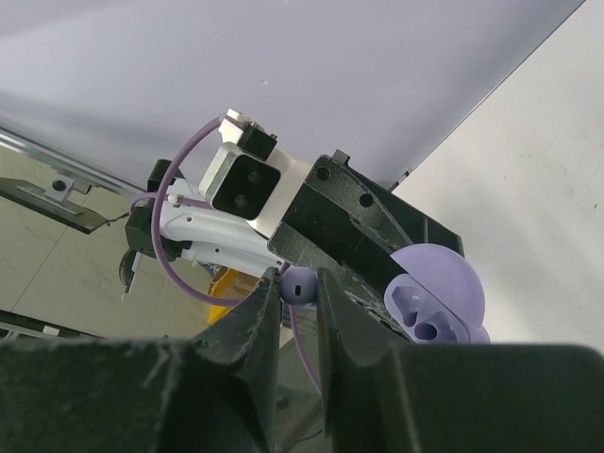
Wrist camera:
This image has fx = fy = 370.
**Can you tell how far the spot at pixel (488, 66) is from the camera in cm? Just the number.**
66.5

**Camera distance of the spot at pixel (13, 250) in cm? Just the number.**
155.2

**The spot at pixel (294, 299) or the spot at pixel (351, 51): which one is farther away from the camera?**
spot at pixel (351, 51)

**Guess how far the spot at pixel (538, 109) is from the lens. (in cm) Just the number.**
50.8

**Along the viewing direction, how far away is the spot at pixel (271, 330) in cm? Just the number.**
8.9

**Distance of the spot at pixel (34, 35) from the lens in cm? Just the number.**
56.6

**distance the spot at pixel (13, 250) and the spot at pixel (34, 35)
(in cm) Just the number.**
134.0

**how far away is the spot at pixel (538, 109) from the spot at pixel (488, 66)
(in cm) Just the number.**
20.4

